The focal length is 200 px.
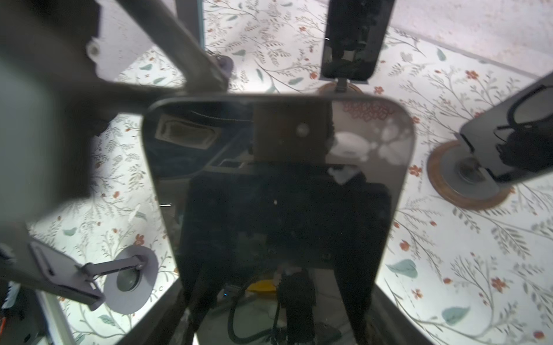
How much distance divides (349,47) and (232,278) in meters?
0.277

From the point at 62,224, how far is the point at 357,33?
0.538 metres

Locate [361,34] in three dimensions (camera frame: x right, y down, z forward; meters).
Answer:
(0.102, -0.157, 0.233)

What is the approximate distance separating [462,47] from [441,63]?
0.078 metres

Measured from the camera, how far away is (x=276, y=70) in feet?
1.260

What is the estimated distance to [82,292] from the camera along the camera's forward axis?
205mm

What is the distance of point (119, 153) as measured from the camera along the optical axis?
37.2 centimetres

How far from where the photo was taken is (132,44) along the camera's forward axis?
19.86 inches

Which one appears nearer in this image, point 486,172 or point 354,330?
point 354,330

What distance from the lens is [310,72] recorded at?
37.0 centimetres

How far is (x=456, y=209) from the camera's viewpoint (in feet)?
0.841

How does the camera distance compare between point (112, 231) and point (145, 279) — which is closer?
point (145, 279)

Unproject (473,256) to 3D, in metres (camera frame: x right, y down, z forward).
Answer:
(0.235, 0.094, 0.237)

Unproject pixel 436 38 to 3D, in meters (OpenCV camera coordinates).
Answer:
(0.310, -0.244, 0.372)

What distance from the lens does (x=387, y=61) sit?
352mm

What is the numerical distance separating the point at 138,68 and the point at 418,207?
0.612 meters

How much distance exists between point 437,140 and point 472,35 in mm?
218

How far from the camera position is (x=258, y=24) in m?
0.440

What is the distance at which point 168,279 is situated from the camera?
0.926ft

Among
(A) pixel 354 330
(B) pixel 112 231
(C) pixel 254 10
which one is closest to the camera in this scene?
(A) pixel 354 330

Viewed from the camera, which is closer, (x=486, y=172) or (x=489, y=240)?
(x=486, y=172)

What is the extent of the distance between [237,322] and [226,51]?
0.473 meters

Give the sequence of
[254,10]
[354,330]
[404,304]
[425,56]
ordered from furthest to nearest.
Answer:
[254,10] → [425,56] → [404,304] → [354,330]
